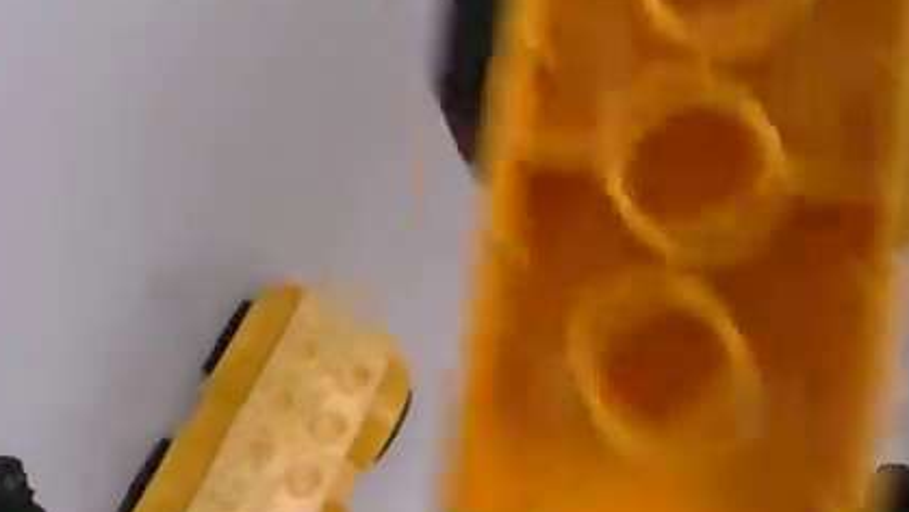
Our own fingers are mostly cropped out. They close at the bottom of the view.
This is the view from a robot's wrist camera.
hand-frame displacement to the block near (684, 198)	0.02 m right; 0.04 m up; 0.01 m back
